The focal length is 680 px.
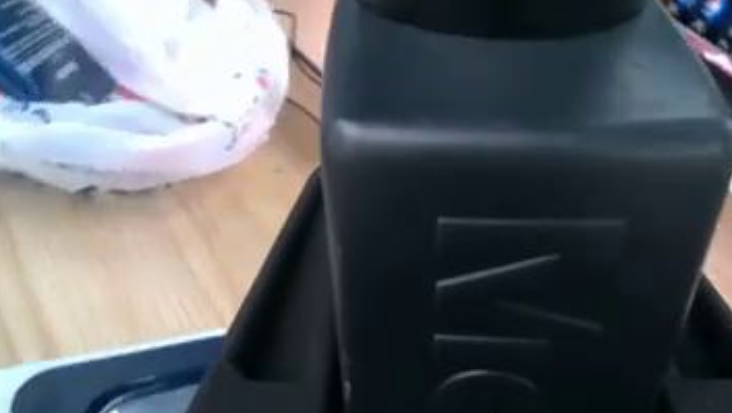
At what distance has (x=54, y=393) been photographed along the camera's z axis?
0.498 ft

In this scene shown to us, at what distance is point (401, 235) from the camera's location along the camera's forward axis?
0.063 m

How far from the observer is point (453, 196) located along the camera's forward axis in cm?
6.0

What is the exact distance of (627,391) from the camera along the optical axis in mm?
72

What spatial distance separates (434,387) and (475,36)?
0.124 feet

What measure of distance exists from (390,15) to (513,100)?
1.7cm

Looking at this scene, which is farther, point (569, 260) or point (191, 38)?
point (191, 38)

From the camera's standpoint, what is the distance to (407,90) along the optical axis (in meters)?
0.061

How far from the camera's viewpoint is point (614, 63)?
0.205 feet

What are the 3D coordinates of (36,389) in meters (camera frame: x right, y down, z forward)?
(-0.070, 0.039, 0.150)

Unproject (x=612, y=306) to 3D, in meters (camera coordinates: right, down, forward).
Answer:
(0.025, 0.010, 0.066)

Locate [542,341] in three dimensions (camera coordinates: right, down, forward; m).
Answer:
(0.018, 0.014, 0.069)

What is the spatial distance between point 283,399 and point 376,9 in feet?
0.145

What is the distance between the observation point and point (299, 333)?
88 millimetres

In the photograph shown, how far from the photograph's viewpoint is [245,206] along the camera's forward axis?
45.8cm

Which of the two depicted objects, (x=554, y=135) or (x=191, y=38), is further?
(x=191, y=38)

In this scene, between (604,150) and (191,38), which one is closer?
(604,150)

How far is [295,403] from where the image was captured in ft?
0.254

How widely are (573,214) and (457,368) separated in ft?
0.073
